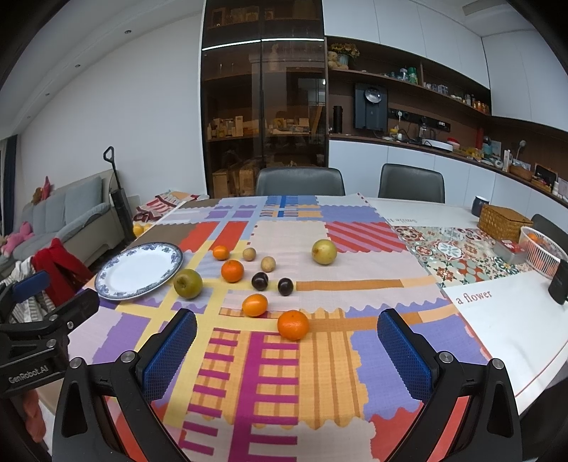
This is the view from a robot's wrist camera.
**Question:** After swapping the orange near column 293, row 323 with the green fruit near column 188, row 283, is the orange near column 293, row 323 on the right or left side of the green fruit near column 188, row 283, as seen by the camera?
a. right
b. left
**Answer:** b

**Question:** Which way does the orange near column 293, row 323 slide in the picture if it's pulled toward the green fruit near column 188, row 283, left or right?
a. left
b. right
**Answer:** a

